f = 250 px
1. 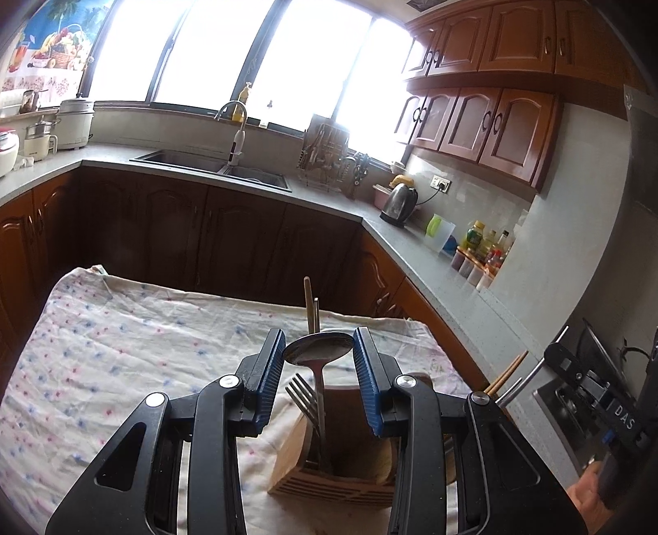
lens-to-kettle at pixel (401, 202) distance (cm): 123
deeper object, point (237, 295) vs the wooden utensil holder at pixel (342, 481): point (237, 295)
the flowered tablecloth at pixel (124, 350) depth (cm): 26
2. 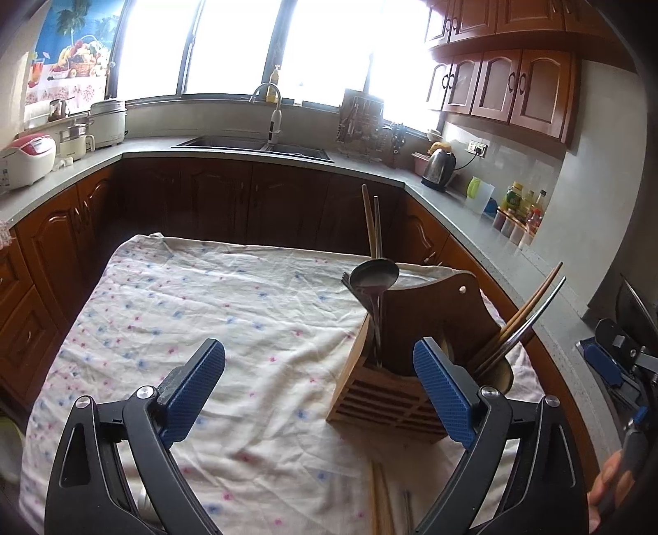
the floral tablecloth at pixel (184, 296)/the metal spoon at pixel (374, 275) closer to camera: metal spoon
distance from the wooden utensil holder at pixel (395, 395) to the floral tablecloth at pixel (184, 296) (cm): 32
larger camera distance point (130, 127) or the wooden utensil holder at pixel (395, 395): point (130, 127)
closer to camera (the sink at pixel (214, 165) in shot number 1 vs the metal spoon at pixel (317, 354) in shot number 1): metal spoon
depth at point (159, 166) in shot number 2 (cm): 96
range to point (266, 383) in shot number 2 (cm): 27
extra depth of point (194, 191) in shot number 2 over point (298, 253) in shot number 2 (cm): 60
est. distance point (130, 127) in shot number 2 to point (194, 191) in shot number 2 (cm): 103
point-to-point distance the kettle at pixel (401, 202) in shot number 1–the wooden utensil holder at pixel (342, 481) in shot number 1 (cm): 127
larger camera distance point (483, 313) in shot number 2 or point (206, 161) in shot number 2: point (206, 161) in shot number 2
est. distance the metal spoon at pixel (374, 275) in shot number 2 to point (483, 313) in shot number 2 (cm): 13
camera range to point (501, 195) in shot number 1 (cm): 98
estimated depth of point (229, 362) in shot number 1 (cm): 33
